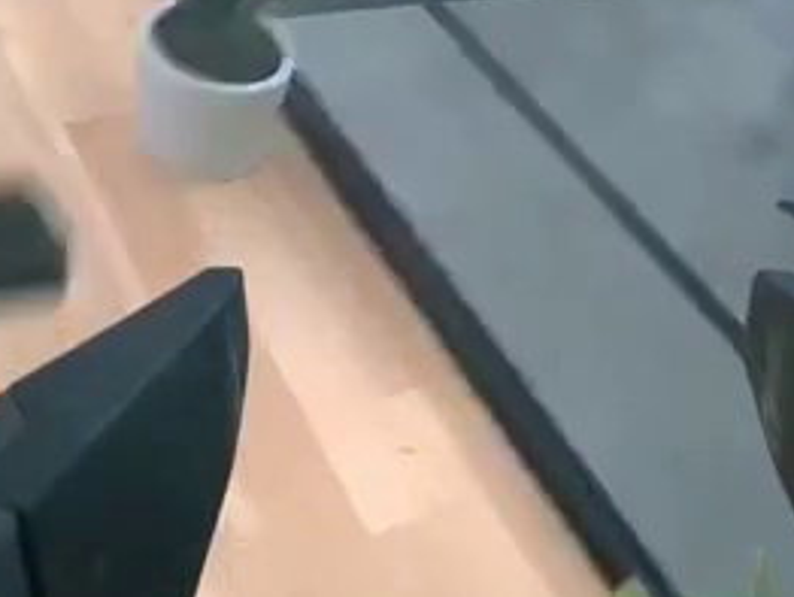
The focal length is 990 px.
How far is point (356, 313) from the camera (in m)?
0.579
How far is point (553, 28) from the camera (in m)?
2.759
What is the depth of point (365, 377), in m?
0.548
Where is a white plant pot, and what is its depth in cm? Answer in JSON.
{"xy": [207, 122], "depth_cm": 58.6}
